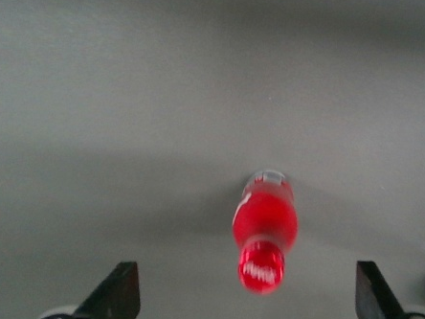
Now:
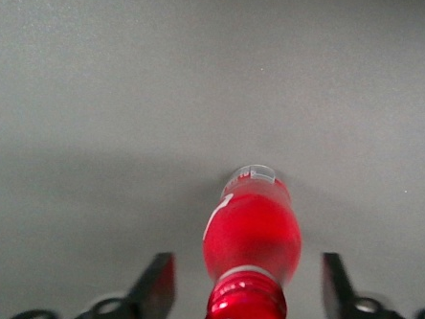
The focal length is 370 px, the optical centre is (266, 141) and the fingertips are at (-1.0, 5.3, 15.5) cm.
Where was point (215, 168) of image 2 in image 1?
[236, 172]
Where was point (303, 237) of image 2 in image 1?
[303, 222]
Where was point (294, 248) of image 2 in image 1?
[293, 229]
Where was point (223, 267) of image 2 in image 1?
[245, 236]
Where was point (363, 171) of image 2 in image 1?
[349, 174]
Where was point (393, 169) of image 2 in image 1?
[373, 171]
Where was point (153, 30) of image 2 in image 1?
[178, 68]
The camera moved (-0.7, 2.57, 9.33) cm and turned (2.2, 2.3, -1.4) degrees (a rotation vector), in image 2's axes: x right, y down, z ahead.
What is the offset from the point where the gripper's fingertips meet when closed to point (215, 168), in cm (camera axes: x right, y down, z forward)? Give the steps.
In image 1: (236, 172)
Lens distortion: small
Without the rotation = (236, 172) rotated by (-2.2, -2.3, 1.4) degrees = (220, 186)
Parallax in y = 186 - 168 = 18 px
Pixels from centre = 186 - 141 = 45 px
Depth = (focal length * move down - pixels from centre * move ahead) / parallax = (370 * 2.57 - 45 * 9.33) / 18 = (950.9 - 419.85) / 18 = 531.05 / 18 = 29.5 cm
Right of the camera = (x - centre x) * depth / focal length = (215 - 266) * 29.5 / 370 = -4.1 cm
Down from the camera = (y - centre y) * depth / focal length = (168 - 141) * 29.5 / 370 = 2.2 cm
Offset = (right, down, depth) - fingertips = (-4.1, 2.2, 29.5) - (-1.0, 5.3, 15.5) = (-3.1, -3.1, 14.0) cm
Between the fingers? no
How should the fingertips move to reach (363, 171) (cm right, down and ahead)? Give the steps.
In image 1: (349, 174)
Lens distortion: small
Without the rotation = (349, 174) rotated by (-2.2, -2.3, 1.4) degrees = (333, 190)
Parallax in x = 333 - 363 = -30 px
Pixels from centre = 333 - 266 = 67 px
Depth = (focal length * move right - pixels from centre * move ahead) / parallax = (370 * (-0.7) - 67 * 9.33) / (-30) = (-259 - 625.11) / (-30) = -884.11 / (-30) = 29.5 cm
Right of the camera = (x - centre x) * depth / focal length = (363 - 266) * 29.5 / 370 = 7.7 cm
Down from the camera = (y - centre y) * depth / focal length = (171 - 141) * 29.5 / 370 = 2.4 cm
Offset = (right, down, depth) - fingertips = (7.7, 2.4, 29.5) - (-1.0, 5.3, 15.5) = (8.7, -2.9, 14.0) cm
Between the fingers? no
